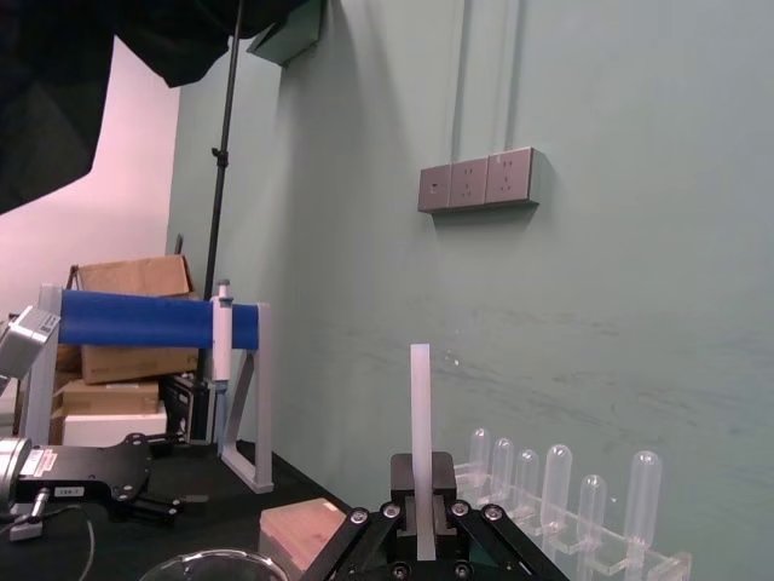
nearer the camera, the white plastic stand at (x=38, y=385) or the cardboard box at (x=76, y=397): the white plastic stand
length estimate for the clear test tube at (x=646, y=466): 5 centimetres
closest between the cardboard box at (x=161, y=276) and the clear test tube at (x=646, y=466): the clear test tube
